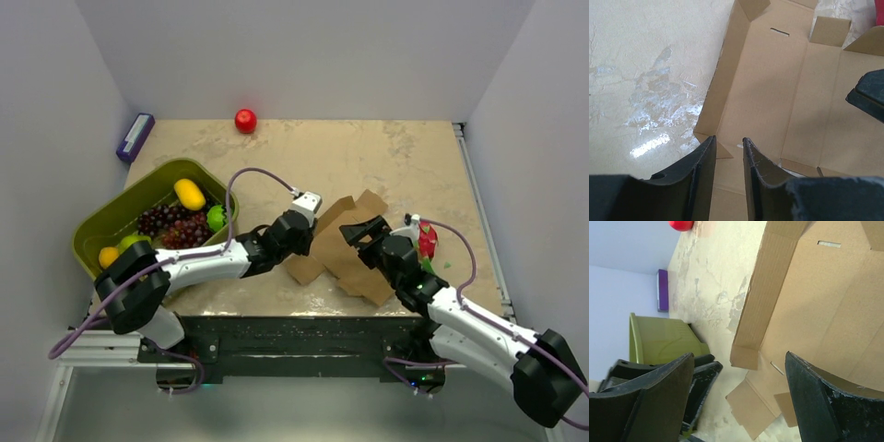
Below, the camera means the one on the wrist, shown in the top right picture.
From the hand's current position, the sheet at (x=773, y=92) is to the right.
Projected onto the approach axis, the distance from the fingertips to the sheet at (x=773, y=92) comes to 11 centimetres.
